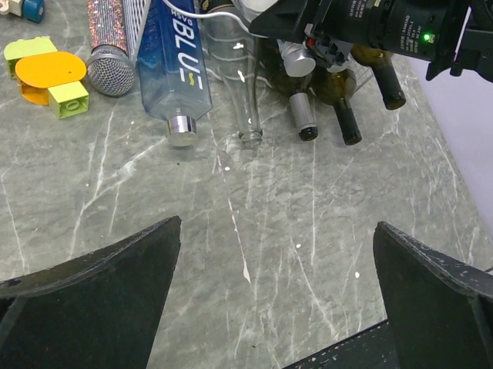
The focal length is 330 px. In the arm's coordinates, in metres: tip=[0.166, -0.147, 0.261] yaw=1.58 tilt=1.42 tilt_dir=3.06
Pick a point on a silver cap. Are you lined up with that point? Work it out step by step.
Silver cap: at (182, 128)
Spot straight below the gripper: (148, 303)
Offset right in the picture ≈ -0.013 m, ignoring height (the point only appears right of the landing spot because of the viewpoint)
Offset up in the picture ≈ 0.177 m
Picture right, in the arm's axes = (cos(yaw), sin(yaw)) = (cos(1.58), sin(1.58)) = (-0.009, 1.000)
Picture up, in the arm's axes = (-sin(yaw), cos(yaw)) = (-1.000, -0.009)
Move = offset right × picture right + offset up × picture up = -0.013 × (-0.009, 1.000) + 0.177 × (-1.000, -0.009) = (-0.177, -0.015) m
Target = tip + move = (0.166, -0.147) + (-0.177, -0.015) = (-0.011, -0.162) m
Length of the move = √((-0.177)² + (-0.015)²) = 0.178 m
Lined up (within 0.02 m)? 0.178 ≥ 0.02, so no
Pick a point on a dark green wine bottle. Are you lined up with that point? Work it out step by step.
Dark green wine bottle: at (373, 58)
Spot straight below the gripper: (148, 303)
Offset right in the picture ≈ 0.205 m
Offset up in the picture ≈ 0.340 m
Picture right, in the arm's axes = (cos(yaw), sin(yaw)) = (cos(1.58), sin(1.58)) = (-0.009, 1.000)
Picture up, in the arm's axes = (-sin(yaw), cos(yaw)) = (-1.000, -0.009)
Move = offset right × picture right + offset up × picture up = 0.205 × (-0.009, 1.000) + 0.340 × (-1.000, -0.009) = (-0.342, 0.202) m
Target = tip + move = (0.166, -0.147) + (-0.342, 0.202) = (-0.176, 0.055) m
Length of the move = √((-0.342)² + 0.202²) = 0.397 m
Lined up (within 0.02 m)? 0.397 ≥ 0.02, so no
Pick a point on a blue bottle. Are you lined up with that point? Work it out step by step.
Blue bottle: at (176, 95)
Spot straight below the gripper: (148, 303)
Offset right in the picture ≈ -0.031 m, ignoring height (the point only appears right of the landing spot because of the viewpoint)
Offset up in the picture ≈ 0.202 m
Picture right, in the arm's axes = (cos(yaw), sin(yaw)) = (cos(1.58), sin(1.58)) = (-0.009, 1.000)
Picture up, in the arm's axes = (-sin(yaw), cos(yaw)) = (-1.000, -0.009)
Move = offset right × picture right + offset up × picture up = -0.031 × (-0.009, 1.000) + 0.202 × (-1.000, -0.009) = (-0.202, -0.033) m
Target = tip + move = (0.166, -0.147) + (-0.202, -0.033) = (-0.036, -0.180) m
Length of the move = √((-0.202)² + (-0.033)²) = 0.205 m
Lined up (within 0.02 m)? 0.205 ≥ 0.02, so no
